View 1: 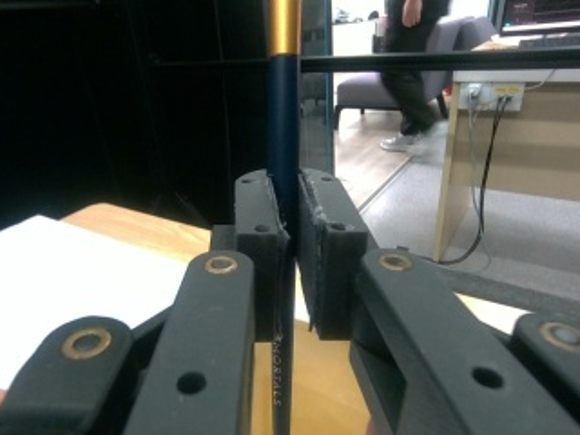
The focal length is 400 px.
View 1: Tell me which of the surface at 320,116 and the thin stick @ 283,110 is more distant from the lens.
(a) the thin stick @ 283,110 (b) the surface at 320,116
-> b
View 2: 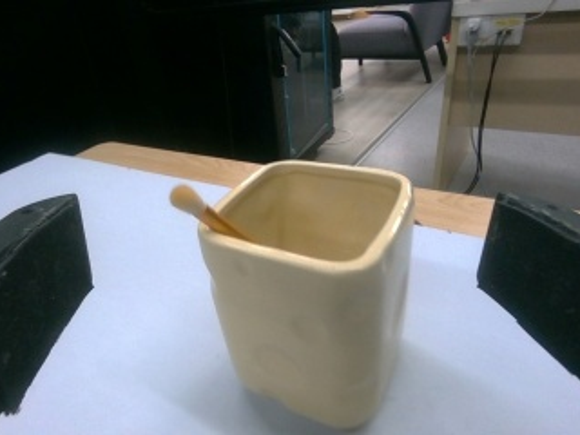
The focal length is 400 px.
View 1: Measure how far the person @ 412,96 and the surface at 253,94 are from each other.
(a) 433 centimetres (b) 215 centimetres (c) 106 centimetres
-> b
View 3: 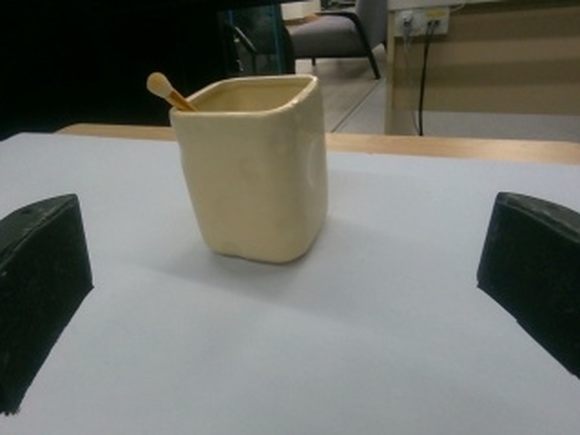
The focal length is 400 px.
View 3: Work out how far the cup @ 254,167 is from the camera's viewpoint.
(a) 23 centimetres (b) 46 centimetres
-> a
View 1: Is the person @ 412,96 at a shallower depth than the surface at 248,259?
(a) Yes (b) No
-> b
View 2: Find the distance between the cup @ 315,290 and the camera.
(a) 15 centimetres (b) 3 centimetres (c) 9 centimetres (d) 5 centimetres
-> a
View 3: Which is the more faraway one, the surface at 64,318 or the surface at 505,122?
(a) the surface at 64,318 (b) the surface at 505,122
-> b
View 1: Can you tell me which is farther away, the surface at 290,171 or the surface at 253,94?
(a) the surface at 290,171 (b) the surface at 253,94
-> b
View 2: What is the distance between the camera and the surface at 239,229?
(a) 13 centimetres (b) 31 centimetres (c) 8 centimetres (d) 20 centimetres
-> d
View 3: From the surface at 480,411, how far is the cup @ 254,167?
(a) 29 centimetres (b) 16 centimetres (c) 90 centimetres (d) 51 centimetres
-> b
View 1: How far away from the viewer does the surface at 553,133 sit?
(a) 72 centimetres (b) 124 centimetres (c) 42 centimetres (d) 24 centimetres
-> b
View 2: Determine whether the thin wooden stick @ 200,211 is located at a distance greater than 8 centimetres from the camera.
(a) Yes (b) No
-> a
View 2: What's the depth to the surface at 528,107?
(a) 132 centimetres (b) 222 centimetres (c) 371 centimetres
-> a
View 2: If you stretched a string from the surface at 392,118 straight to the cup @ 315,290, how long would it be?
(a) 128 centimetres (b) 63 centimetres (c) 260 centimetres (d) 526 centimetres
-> c
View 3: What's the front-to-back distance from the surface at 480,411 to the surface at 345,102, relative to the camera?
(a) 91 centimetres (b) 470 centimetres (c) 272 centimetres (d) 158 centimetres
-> c
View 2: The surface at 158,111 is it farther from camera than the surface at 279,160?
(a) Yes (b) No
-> b
